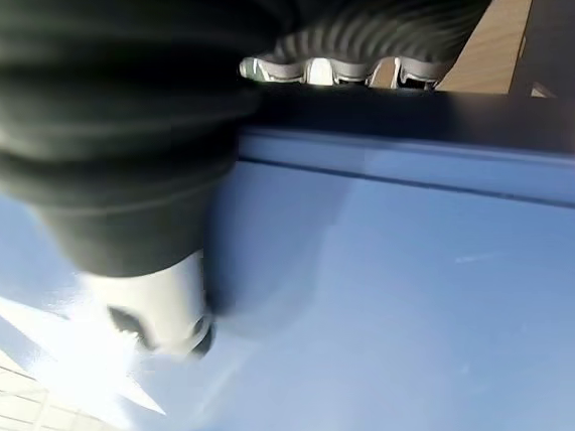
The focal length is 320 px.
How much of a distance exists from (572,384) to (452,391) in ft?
0.109

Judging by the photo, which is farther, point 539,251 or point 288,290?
point 288,290

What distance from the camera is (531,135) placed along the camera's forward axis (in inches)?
2.52

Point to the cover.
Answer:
[401,309]

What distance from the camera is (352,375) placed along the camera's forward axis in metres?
0.118

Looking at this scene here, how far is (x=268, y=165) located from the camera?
74mm

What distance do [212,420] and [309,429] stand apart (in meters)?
0.064

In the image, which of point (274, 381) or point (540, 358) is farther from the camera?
point (274, 381)

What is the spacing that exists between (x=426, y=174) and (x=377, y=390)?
9.0 centimetres

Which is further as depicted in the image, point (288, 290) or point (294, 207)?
point (288, 290)

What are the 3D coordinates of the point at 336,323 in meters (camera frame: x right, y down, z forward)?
(0.017, 0.037, 0.105)

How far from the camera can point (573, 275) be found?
0.072 m

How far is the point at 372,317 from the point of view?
0.100m

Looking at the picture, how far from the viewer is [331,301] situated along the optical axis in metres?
0.100

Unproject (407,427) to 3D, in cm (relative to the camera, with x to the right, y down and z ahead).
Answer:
(4.8, 8.6, 12.6)

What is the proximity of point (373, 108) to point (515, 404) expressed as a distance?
0.104m

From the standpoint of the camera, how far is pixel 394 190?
7.2cm

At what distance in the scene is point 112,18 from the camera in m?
0.045
